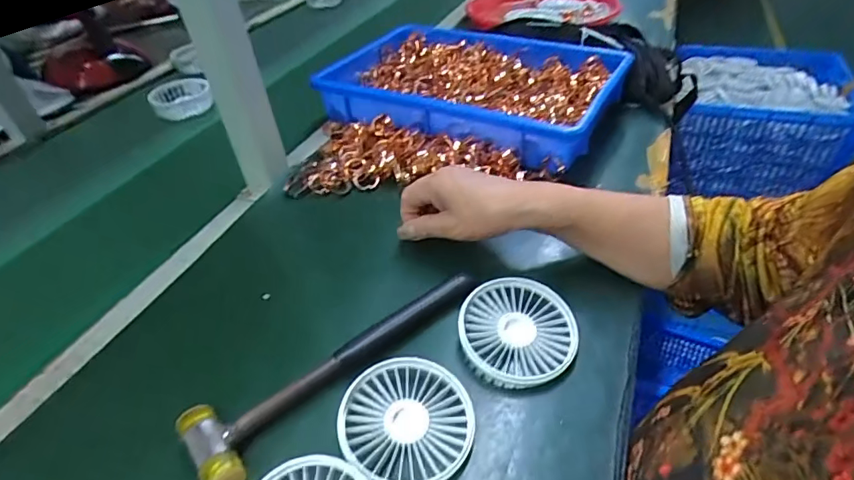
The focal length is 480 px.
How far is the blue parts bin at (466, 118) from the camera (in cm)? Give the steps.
Edge pixels: (314, 75), (605, 112)
Physical span: about 40.1 cm
Span in pixels = sqrt((605 - 314)^2 + (112 - 75)^2) = 293 px
Distance = focal length * physical span / span in pixels = 480 * 40.1 / 293 = 65.7 cm
